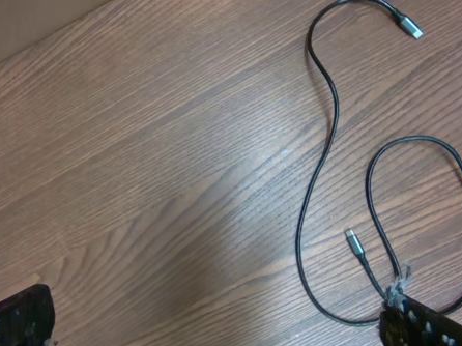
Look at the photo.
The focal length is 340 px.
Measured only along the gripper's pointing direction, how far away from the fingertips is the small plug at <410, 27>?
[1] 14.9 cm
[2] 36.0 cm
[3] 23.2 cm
2
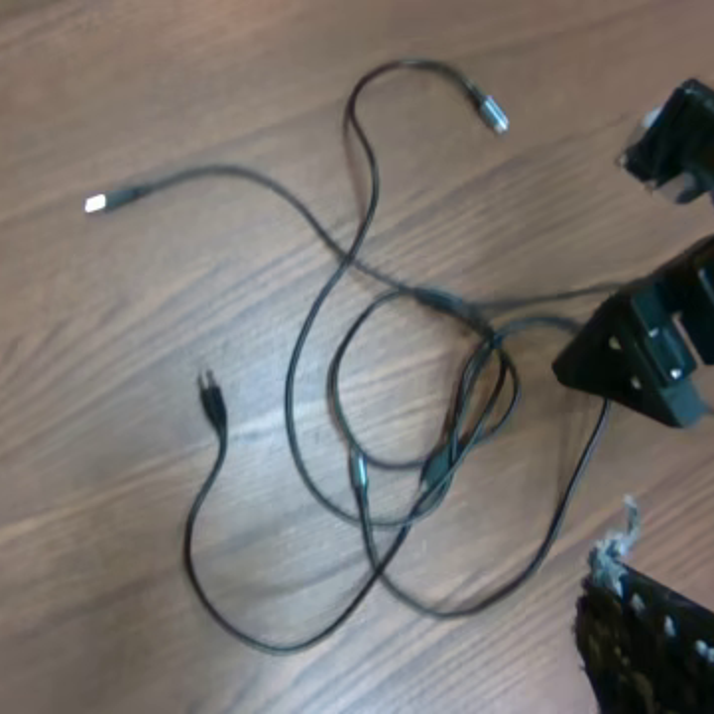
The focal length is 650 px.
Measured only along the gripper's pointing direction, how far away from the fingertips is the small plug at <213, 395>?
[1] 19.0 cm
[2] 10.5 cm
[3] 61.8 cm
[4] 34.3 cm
4
